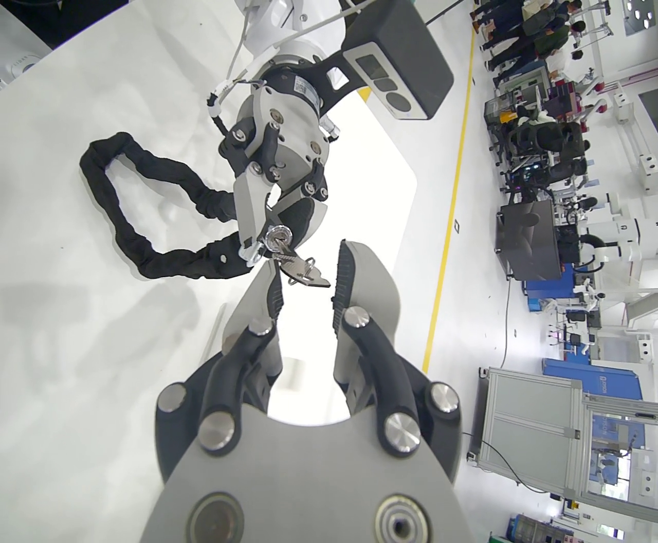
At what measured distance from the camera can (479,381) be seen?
2587 millimetres

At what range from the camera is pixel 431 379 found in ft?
6.173

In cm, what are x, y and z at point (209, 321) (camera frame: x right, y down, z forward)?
(-13.6, 7.4, 30.7)

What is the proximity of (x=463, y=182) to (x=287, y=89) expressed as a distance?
123.88 inches

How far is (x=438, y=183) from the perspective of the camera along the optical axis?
2267mm

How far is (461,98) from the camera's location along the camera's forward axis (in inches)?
120.06

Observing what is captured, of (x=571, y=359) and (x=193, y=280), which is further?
(x=571, y=359)

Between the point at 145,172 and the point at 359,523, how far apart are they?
344 mm

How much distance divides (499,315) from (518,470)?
71.74 inches

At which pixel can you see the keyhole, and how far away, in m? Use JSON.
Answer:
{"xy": [278, 237], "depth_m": 0.170}

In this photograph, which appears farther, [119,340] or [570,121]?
[570,121]

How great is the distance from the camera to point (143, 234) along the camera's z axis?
0.272 metres

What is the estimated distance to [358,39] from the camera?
138mm

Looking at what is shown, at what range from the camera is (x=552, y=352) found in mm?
5832

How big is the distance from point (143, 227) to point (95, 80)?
172mm

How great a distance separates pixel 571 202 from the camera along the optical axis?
3.474 m

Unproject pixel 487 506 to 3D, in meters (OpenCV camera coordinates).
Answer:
(2.071, 2.972, 2.694)

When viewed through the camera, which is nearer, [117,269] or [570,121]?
[117,269]
